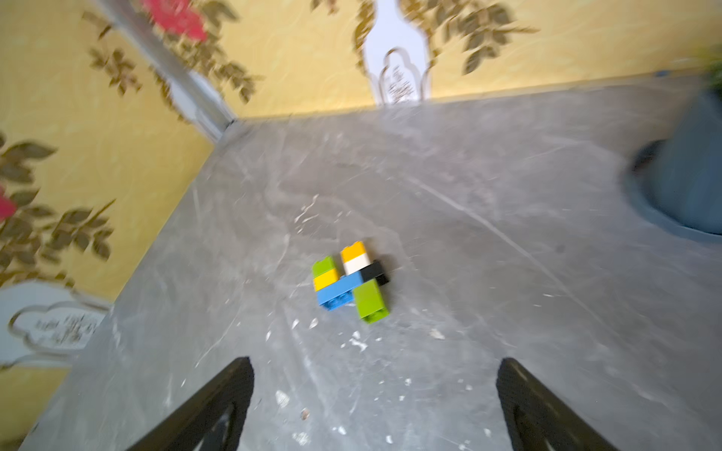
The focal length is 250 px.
Operator: Based on the wrist camera, what up or down move of the end effector aligns it with the potted plant? Reply in plain English.
Robot: You need 0.7cm up.
Operator: Determine whether the lime green brick at x=367, y=293 is within 42cm of the end-effector fingertips.
Robot: yes
Operator: how far ahead of the gripper tips is the potted plant along its axis
Reply in plain English.
Robot: 23.1cm in the pointing direction.
Operator: How far would my fingertips travel in a straight line to get to the yellow brick at x=329, y=276? Reply in plain English.
Robot: Roughly 25.5cm.
Operator: Is the potted plant located at the right of the gripper, in this picture?
Robot: yes
